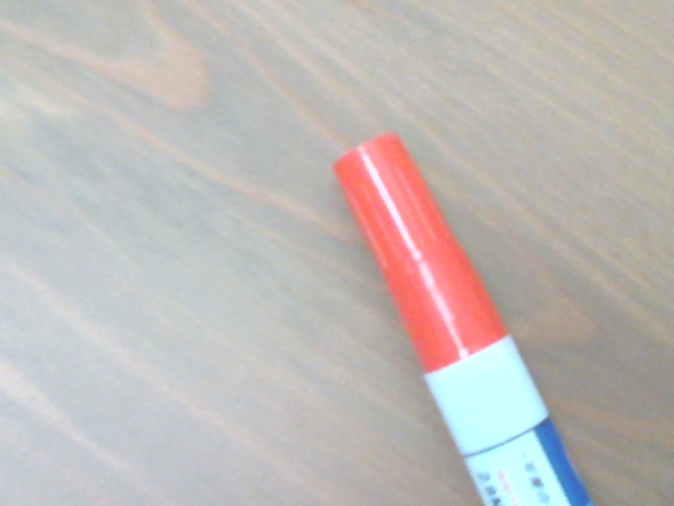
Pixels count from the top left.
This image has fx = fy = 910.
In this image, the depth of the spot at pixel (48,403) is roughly 15.2 cm.
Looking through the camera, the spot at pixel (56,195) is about 15.9 cm away.
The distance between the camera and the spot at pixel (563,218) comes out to 16.9 cm.
